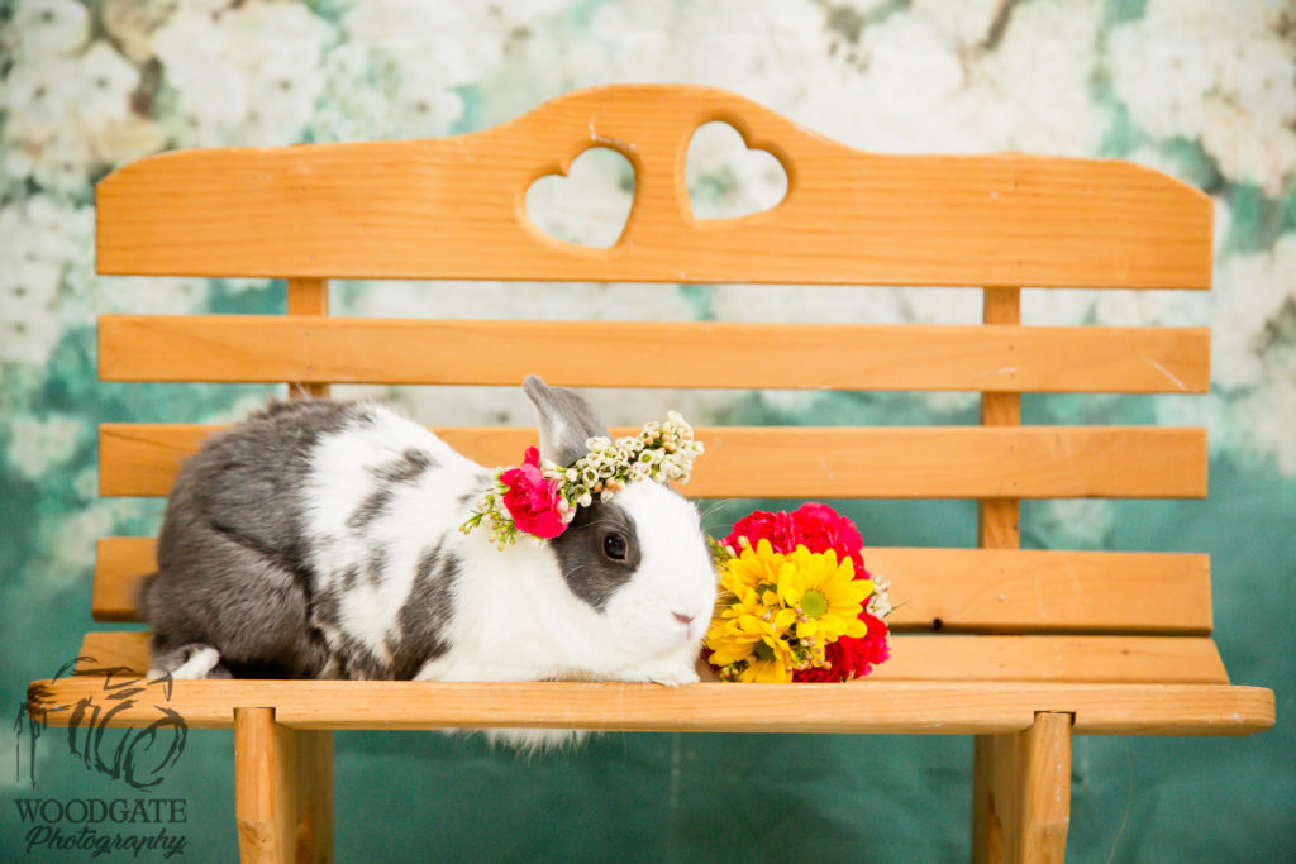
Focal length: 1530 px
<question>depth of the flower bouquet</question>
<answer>79.3 cm</answer>
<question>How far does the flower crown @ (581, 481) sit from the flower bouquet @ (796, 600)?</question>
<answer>13.1 cm</answer>
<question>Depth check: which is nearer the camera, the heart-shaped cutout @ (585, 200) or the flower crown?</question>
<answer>The flower crown</answer>
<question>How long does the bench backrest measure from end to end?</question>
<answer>70.2 cm</answer>
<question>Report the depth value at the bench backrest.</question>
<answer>96.4 cm</answer>
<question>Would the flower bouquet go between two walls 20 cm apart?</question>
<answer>Yes</answer>
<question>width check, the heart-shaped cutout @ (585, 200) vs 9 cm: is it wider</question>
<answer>No</answer>
